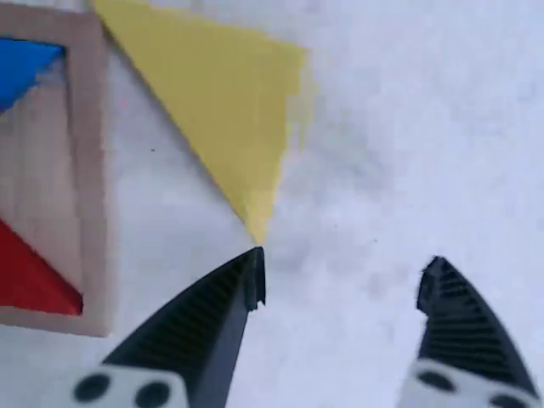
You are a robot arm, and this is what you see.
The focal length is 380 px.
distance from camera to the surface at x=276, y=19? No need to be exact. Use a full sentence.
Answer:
Relative to the camera, the surface at x=276, y=19 sits at a depth of 13 centimeters.
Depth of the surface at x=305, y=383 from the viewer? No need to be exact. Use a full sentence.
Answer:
From where the picture was taken, the surface at x=305, y=383 is about 18 centimeters away.
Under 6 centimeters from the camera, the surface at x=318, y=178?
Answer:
no
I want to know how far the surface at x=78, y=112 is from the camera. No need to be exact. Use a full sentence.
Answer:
The camera sees the surface at x=78, y=112 at a depth of 13 centimeters.
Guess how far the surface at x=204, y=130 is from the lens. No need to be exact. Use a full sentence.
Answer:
The distance from the camera to the surface at x=204, y=130 comes out to 14 centimeters.
